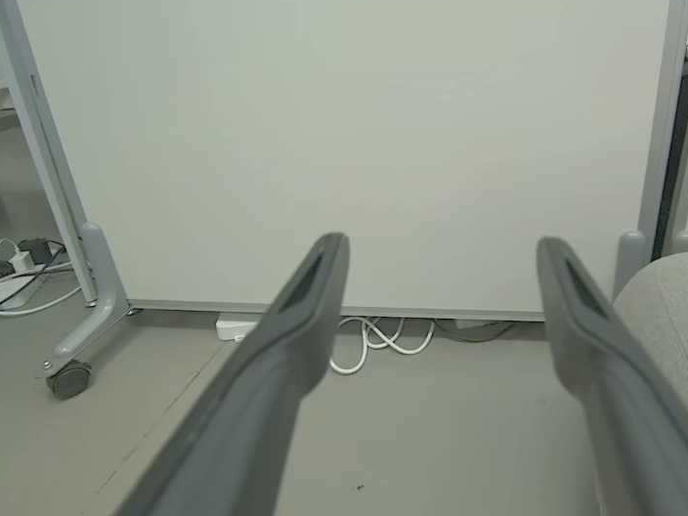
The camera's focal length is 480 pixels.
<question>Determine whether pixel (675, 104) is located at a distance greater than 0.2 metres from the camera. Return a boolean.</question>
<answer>true</answer>
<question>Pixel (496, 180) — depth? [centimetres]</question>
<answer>71.0 centimetres</answer>
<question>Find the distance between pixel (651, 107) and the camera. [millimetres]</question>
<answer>590 millimetres</answer>
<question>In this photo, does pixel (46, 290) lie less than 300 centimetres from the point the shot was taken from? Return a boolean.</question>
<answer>true</answer>
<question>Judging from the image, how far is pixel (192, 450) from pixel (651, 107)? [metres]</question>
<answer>0.728 metres</answer>
